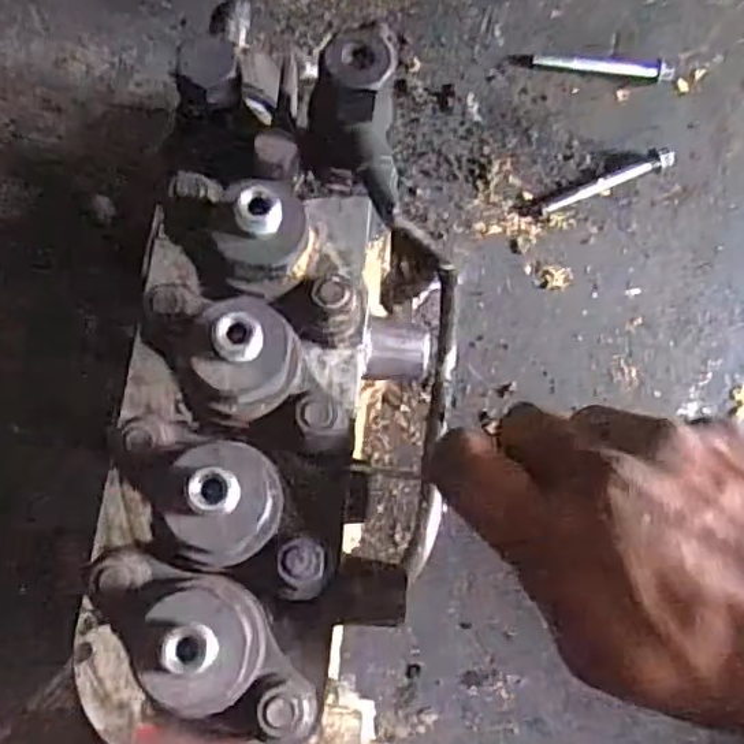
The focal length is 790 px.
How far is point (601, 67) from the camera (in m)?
0.515
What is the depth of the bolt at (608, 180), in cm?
51.1
